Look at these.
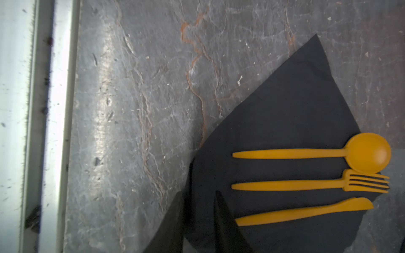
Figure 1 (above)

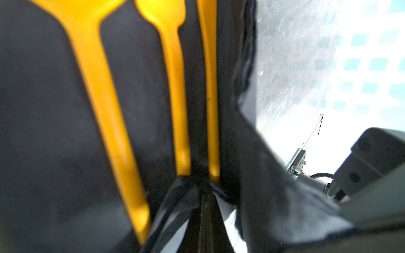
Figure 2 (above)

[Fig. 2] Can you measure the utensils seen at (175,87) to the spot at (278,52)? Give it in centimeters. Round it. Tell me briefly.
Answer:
Roughly 14 centimetres.
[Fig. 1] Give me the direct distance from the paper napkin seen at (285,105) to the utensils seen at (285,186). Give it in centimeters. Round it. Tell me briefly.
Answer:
About 7 centimetres, straight-line.
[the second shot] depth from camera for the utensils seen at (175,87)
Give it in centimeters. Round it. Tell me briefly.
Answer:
Around 7 centimetres.
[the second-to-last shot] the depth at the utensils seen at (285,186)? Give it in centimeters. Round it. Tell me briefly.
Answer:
I'd say 13 centimetres.
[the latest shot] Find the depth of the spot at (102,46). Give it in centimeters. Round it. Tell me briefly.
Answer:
5 centimetres from the camera.
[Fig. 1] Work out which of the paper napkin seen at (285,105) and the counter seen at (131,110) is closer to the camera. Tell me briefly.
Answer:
The counter is closer to the camera.
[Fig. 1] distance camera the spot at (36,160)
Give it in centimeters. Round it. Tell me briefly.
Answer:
The depth is 9 centimetres.
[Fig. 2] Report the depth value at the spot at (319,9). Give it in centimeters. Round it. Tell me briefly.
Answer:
About 21 centimetres.
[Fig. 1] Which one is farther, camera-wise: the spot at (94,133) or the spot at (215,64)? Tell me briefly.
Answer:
The spot at (215,64) lies farther out.
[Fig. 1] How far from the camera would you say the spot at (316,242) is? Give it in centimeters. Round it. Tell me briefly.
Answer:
Its depth is about 15 centimetres.
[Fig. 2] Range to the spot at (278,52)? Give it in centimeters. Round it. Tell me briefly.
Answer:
Its depth is about 15 centimetres.
